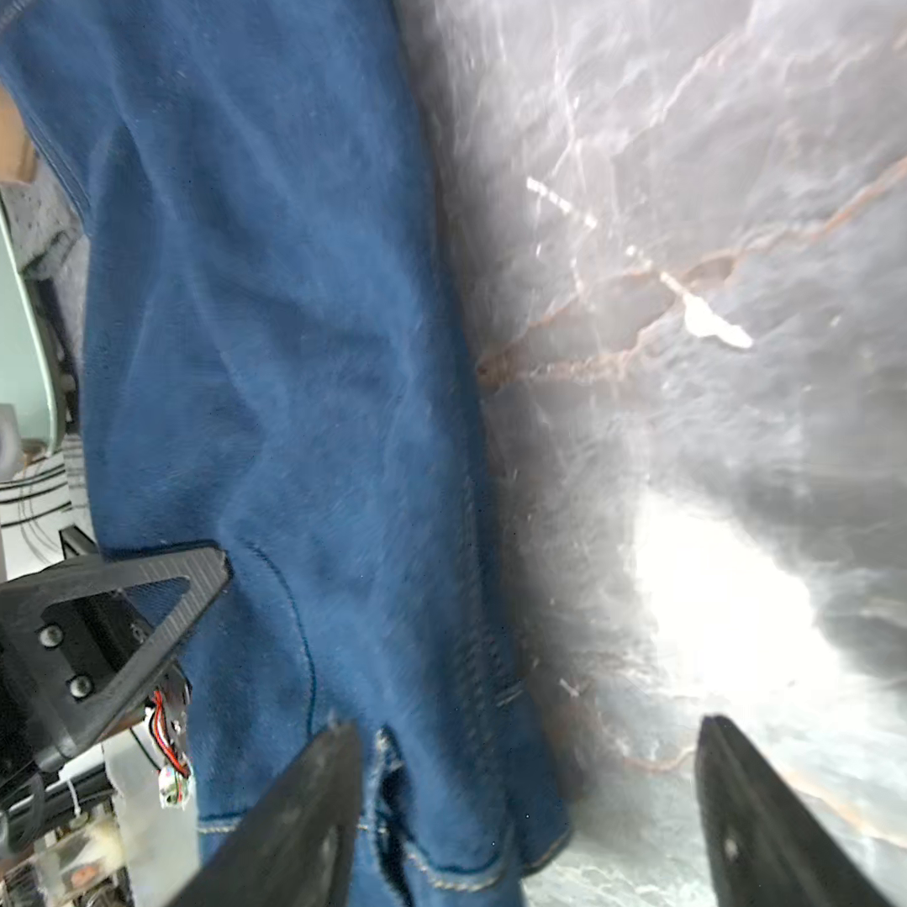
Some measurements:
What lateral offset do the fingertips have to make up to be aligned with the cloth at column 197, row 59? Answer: left by 110 mm
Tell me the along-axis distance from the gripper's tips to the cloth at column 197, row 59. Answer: 152 mm
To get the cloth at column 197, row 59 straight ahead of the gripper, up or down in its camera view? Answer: up
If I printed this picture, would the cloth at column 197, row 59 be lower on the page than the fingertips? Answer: no
